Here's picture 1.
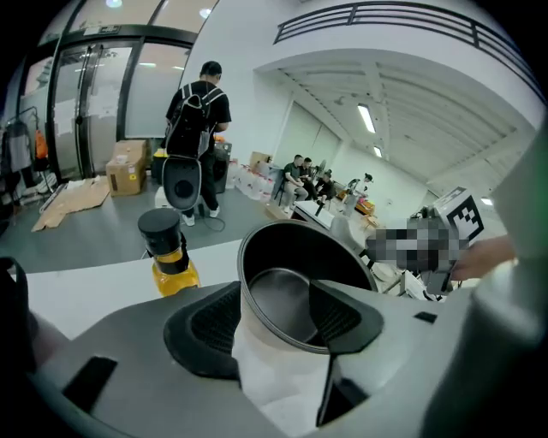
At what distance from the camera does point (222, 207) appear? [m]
1.80 m.

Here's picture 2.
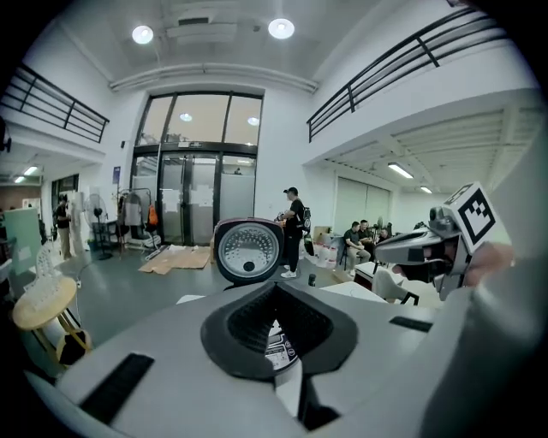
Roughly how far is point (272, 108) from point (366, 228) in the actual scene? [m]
4.26 m.

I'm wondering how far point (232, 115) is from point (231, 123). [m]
0.23 m.

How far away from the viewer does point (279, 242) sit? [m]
0.50 m.

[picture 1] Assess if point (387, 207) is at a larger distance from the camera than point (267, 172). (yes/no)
Yes.

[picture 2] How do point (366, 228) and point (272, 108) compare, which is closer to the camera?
Point (272, 108).

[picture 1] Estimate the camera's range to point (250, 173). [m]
2.32 m.

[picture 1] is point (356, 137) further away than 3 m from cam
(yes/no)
Yes.

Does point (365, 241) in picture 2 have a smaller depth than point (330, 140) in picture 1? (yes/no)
Yes.

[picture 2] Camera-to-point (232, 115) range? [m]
2.84 m.

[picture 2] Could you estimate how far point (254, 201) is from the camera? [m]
3.11 m.

